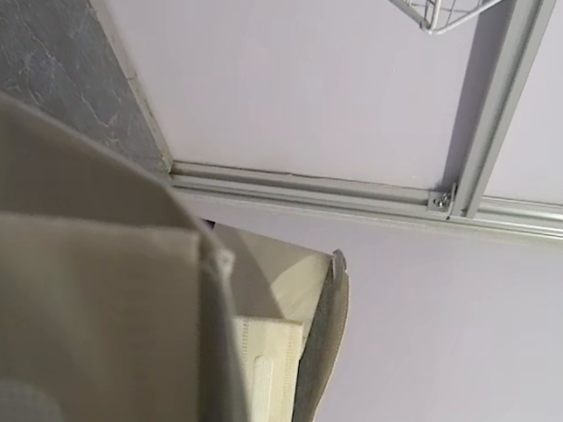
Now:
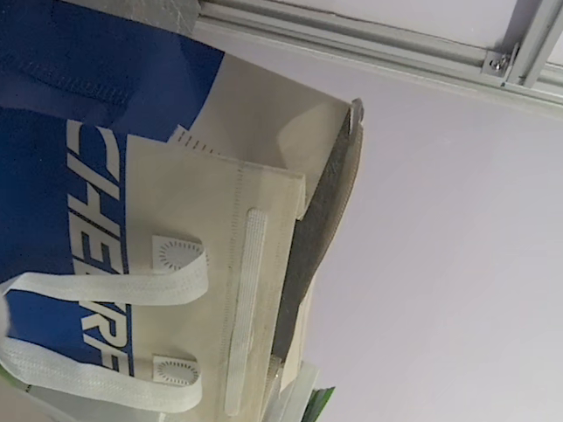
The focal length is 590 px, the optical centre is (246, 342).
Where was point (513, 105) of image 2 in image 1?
[459, 234]
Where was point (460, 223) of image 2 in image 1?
[430, 342]
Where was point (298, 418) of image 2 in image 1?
out of view
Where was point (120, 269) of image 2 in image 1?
moved
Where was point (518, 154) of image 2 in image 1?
[472, 275]
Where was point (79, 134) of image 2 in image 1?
moved
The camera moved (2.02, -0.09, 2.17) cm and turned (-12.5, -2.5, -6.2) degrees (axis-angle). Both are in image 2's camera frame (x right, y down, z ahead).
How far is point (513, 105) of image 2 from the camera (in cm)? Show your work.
In image 1: (459, 234)
Lens distortion: small, but non-square pixels can throw off triangulation
Depth by eye ≈ 69.5 cm
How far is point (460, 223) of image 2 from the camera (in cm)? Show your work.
In image 1: (430, 342)
Lens distortion: small, but non-square pixels can throw off triangulation
Depth by eye ≈ 70.1 cm
